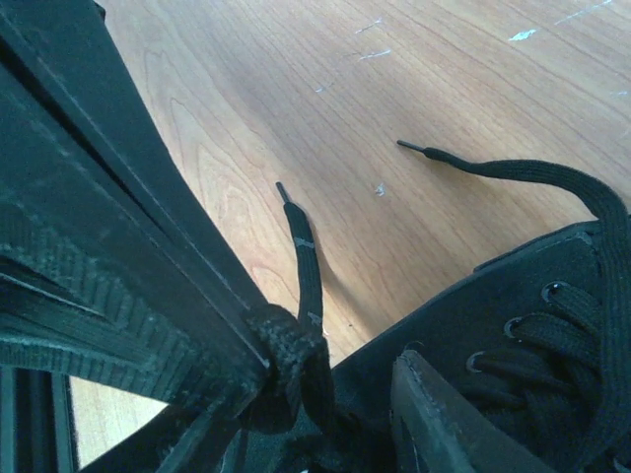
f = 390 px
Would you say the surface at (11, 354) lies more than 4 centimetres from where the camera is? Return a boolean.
true
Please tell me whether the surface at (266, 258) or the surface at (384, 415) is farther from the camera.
surface at (266, 258)
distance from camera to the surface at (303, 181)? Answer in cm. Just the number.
22.4
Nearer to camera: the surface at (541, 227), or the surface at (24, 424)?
surface at (541, 227)
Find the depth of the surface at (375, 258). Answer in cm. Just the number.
18.8
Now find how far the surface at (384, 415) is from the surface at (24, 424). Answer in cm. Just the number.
21.9
